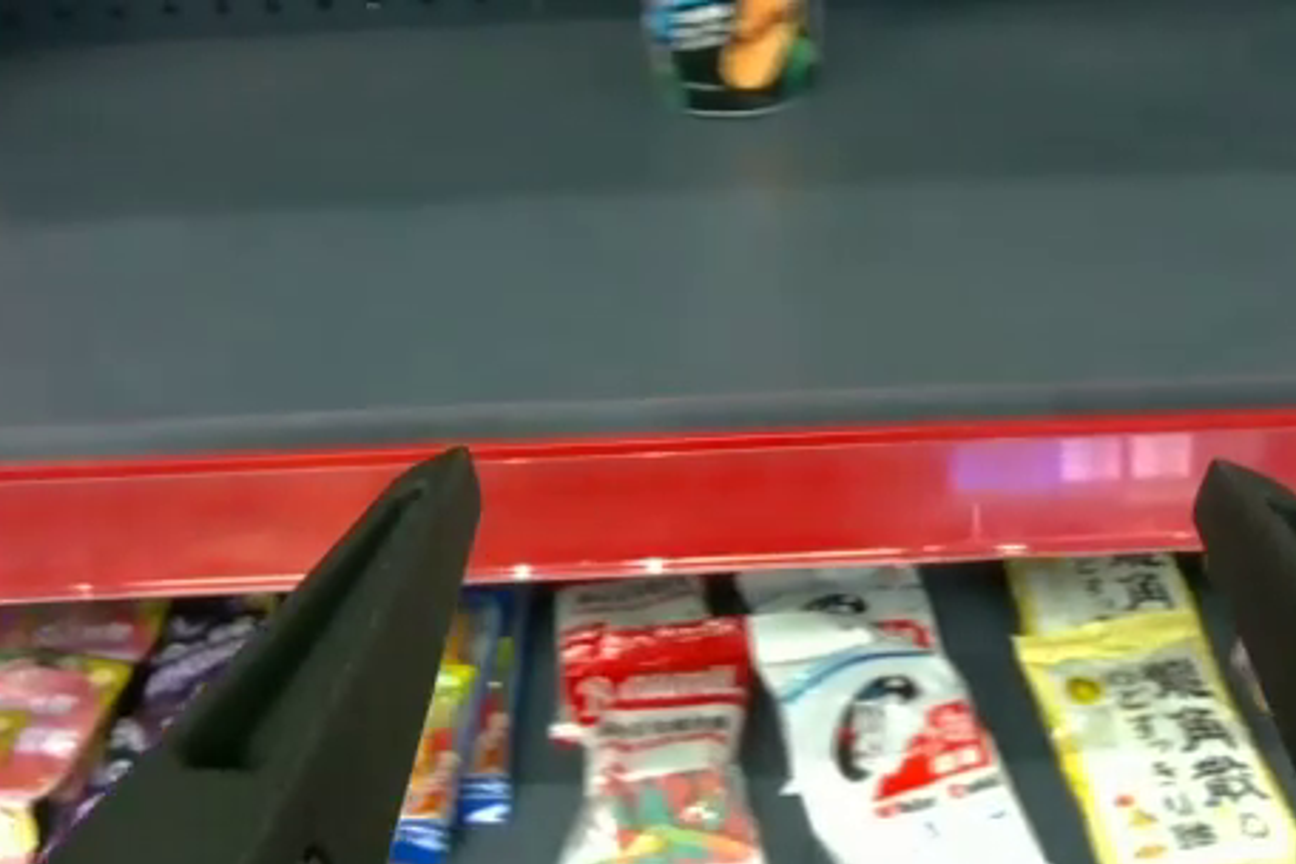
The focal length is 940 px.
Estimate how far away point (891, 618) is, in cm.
57.2
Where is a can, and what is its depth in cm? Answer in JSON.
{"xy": [734, 46], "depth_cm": 30.6}
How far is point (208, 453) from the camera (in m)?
0.219
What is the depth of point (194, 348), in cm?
24.1
